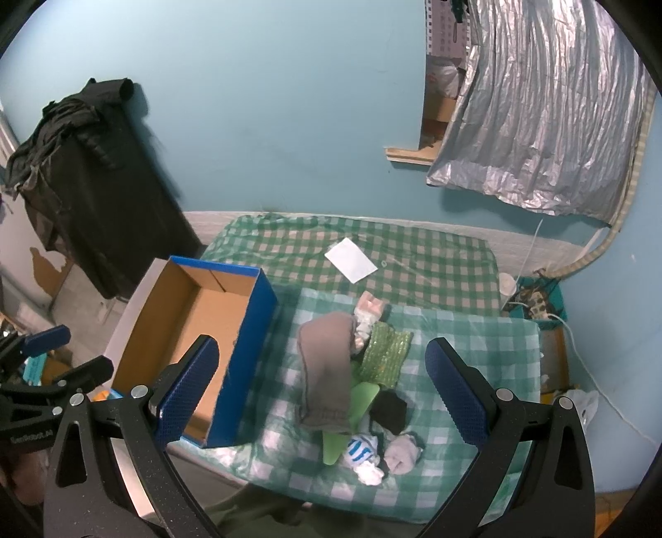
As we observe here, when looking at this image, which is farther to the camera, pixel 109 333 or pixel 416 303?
pixel 109 333

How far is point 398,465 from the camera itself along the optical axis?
29.2 cm

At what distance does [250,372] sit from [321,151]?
0.714 m

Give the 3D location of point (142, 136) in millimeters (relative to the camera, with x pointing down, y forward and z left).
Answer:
(-580, 817, 787)

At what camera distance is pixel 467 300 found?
0.807m

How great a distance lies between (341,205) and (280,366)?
72.4cm

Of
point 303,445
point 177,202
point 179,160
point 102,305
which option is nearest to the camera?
point 303,445

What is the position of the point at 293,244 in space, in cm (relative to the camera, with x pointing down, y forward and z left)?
(-9.6, 106.3, 11.1)

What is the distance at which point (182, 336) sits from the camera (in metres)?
0.483

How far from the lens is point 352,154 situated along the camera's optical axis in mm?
796

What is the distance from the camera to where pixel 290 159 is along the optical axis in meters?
0.857

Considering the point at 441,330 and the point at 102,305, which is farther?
the point at 102,305

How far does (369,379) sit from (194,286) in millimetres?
437

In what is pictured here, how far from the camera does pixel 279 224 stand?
3.559 feet

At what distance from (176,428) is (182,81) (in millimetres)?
984

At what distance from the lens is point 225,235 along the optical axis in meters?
1.117

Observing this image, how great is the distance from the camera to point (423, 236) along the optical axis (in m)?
0.966

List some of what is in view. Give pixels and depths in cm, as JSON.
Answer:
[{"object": "cup", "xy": [507, 285], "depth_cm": 92.8}, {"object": "blue-and-white sock", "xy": [362, 451], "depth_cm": 29.5}, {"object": "white card", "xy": [351, 260], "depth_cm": 95.4}, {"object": "rolled grey sock", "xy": [401, 455], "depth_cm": 28.3}, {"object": "black cloth", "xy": [389, 411], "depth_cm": 33.0}, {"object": "checked cloth", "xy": [435, 260], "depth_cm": 92.7}]
